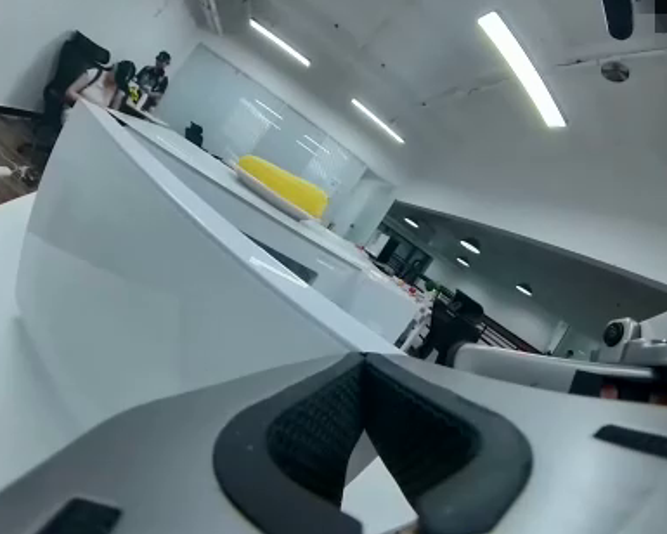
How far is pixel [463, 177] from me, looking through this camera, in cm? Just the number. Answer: 401.8
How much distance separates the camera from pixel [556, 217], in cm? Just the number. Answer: 249.9
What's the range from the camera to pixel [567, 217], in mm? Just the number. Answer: 2386
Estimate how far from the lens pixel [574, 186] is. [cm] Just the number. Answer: 234.7
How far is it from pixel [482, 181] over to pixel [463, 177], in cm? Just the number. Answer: 44.1
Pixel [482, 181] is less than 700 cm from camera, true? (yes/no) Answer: yes
